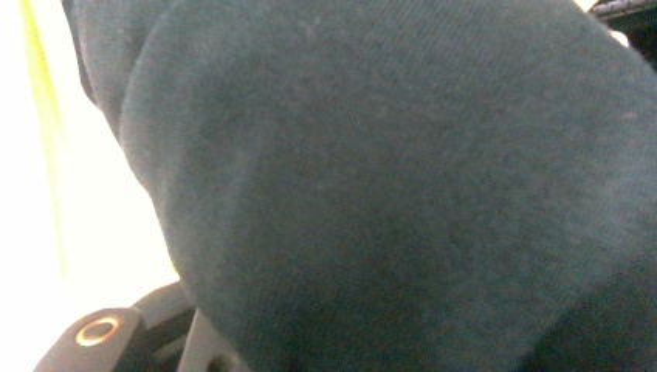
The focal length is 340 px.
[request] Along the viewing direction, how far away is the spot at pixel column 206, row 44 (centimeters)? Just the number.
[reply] 5.7
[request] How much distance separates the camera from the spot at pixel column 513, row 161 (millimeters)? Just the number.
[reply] 47
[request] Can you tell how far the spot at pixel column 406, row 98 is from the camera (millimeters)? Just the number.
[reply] 49
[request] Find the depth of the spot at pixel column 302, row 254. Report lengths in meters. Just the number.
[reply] 0.054
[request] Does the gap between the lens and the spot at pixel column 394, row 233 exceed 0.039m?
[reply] yes
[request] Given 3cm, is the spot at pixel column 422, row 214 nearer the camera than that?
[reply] no
